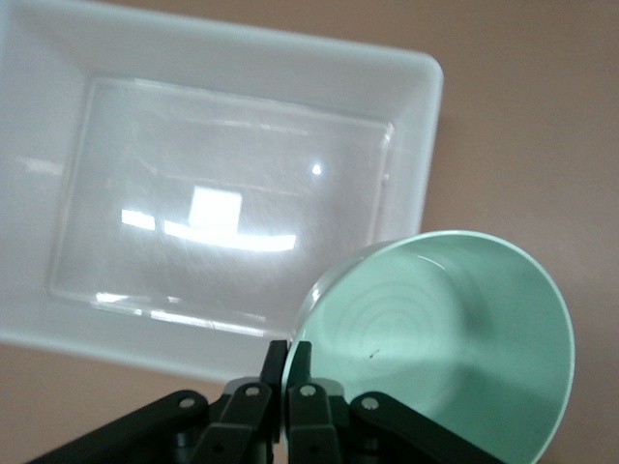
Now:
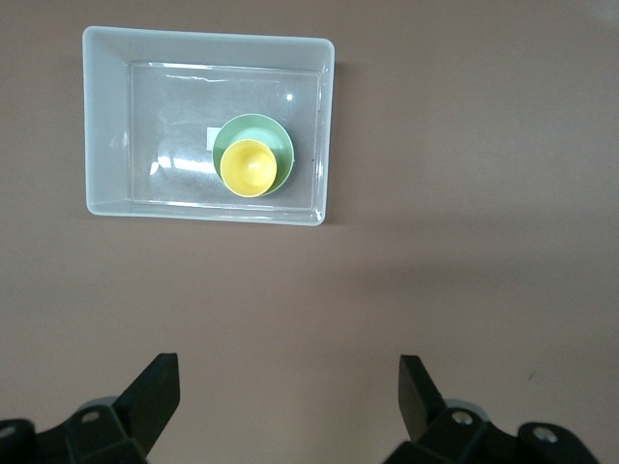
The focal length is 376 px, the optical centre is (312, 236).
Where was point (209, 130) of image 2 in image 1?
[197, 191]
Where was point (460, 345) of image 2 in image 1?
out of view
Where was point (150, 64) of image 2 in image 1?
[123, 80]
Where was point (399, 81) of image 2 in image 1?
[520, 155]
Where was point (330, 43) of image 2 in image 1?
[435, 64]
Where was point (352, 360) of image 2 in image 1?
out of view
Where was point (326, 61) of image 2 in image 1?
[417, 101]
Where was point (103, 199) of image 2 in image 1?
out of view
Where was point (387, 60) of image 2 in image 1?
[502, 120]
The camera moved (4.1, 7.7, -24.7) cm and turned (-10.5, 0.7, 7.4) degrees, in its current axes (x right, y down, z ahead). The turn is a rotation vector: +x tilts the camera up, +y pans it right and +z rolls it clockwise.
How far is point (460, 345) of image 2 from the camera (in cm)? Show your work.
Match in image 1: out of view, so can't triangulate
Depth by eye ≈ 63.9 cm
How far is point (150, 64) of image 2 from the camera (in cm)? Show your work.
Match in image 1: (123, 80)
Lens distortion: small
With the camera's turn undone = (123, 80) rotated by (10.5, -0.7, -7.4) degrees = (74, 20)
Disparity in x = 74 - 150 = -76 px
Pixels from centre = 74 - 312 = -238 px
Depth = (focal length · move right - pixels from centre · move ahead) / disparity = (376 · 4.1 - (-238) · (-24.7)) / (-76) = (1541.6 - 5878.6) / (-76) = -4337 / (-76) = 57.1 cm
